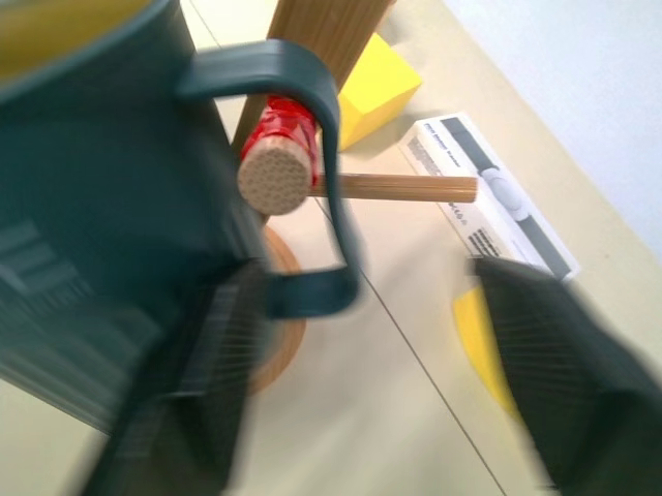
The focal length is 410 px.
### Tell me: the surface at <227, 234> or the peg seen at <274, 179>, which is nearer the camera?
The peg seen at <274, 179>

### Tell me: the surface at <544, 254> or the handle seen at <311, 103>, which is nearer the camera?
The handle seen at <311, 103>

### Tell me: the surface at <297, 113> or the surface at <414, 302>, which is nearer the camera?
The surface at <297, 113>

### Tell me: the surface at <329, 385> or the surface at <189, 64>, which is nearer the camera?
The surface at <189, 64>

### If I drew a straight line from the surface at <227, 234> to the peg seen at <274, 179>, how long would it be, in centimetres? Roughly is fine.
Approximately 3cm

